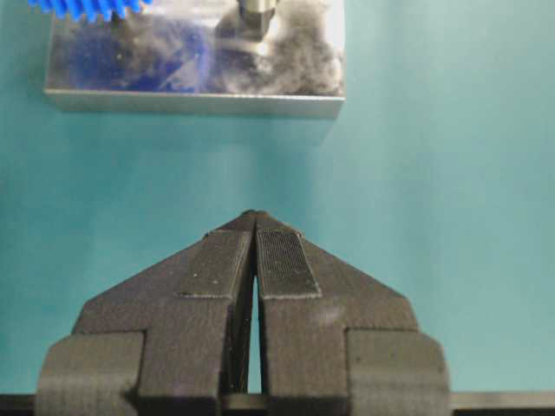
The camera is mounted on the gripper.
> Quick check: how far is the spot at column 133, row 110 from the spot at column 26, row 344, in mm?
Roughly 115 mm.
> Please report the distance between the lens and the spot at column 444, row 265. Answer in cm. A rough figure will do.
The spot at column 444, row 265 sits about 25 cm away.
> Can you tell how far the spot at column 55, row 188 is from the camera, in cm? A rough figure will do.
Roughly 25 cm.
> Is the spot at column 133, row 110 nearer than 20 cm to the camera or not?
no
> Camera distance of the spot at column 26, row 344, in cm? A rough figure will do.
24 cm, roughly.
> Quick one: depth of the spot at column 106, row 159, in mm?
Estimated at 259 mm.
